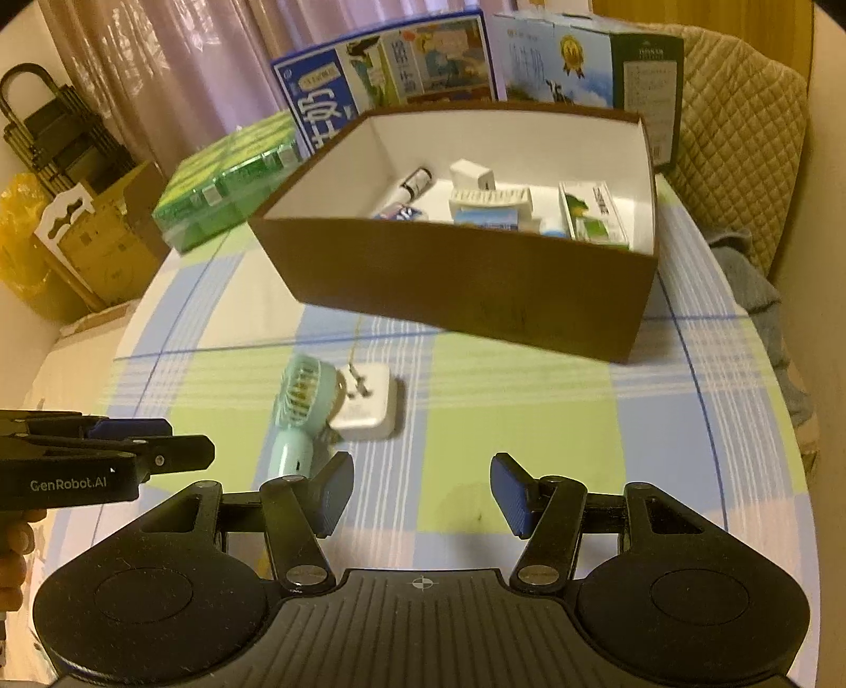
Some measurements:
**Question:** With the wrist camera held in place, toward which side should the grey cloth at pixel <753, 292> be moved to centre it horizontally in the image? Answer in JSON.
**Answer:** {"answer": "left"}

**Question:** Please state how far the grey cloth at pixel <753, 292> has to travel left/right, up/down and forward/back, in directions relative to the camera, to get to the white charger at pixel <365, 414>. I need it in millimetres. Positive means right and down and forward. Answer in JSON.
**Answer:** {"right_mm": -616, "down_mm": 163, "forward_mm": -207}

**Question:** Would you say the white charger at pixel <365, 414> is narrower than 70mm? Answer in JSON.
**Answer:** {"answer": true}

